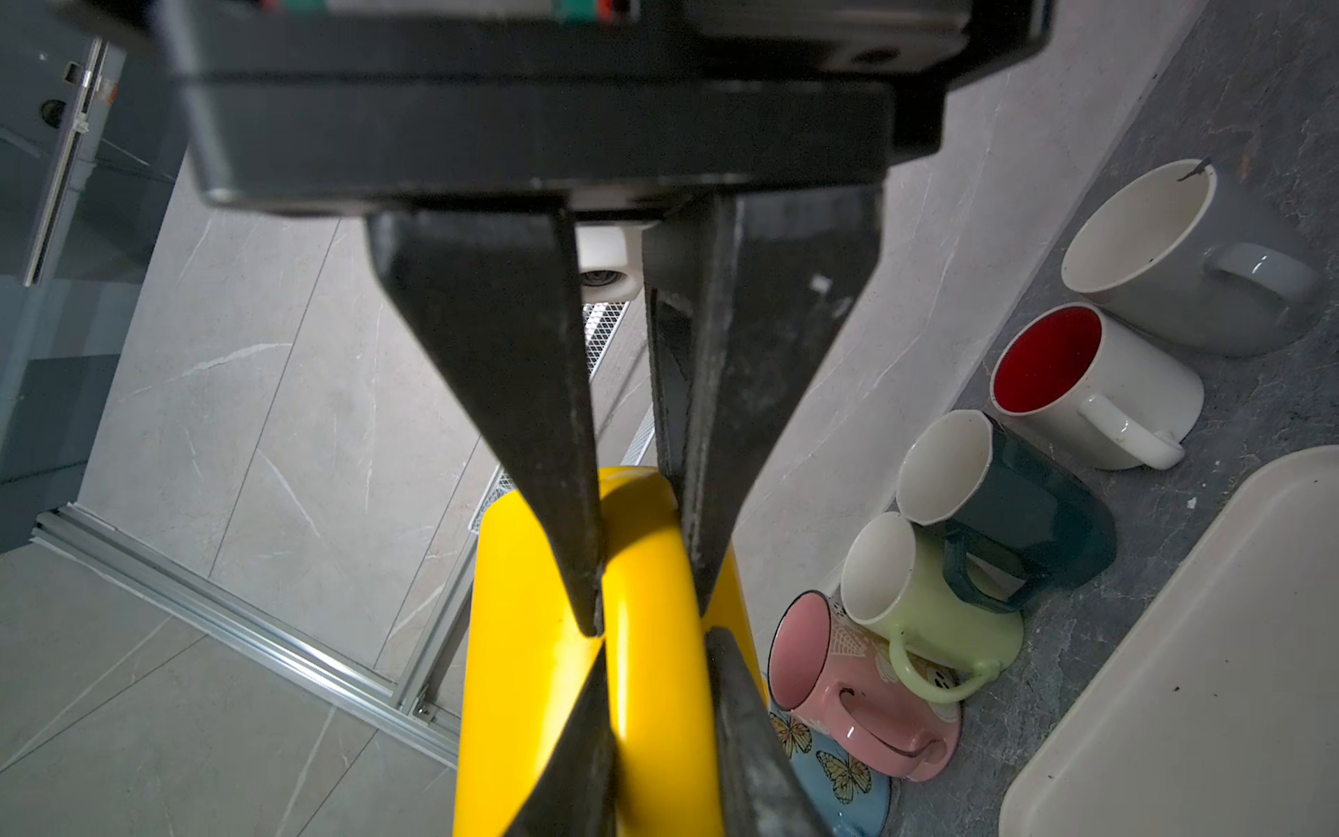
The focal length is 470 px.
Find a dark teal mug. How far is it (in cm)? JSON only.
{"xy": [1006, 507], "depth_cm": 28.7}
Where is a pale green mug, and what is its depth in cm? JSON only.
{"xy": [899, 600], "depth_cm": 31.3}
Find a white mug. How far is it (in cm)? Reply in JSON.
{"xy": [1085, 381], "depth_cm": 28.9}
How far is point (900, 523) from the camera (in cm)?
35.9
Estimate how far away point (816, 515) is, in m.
0.600
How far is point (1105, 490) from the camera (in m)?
0.330
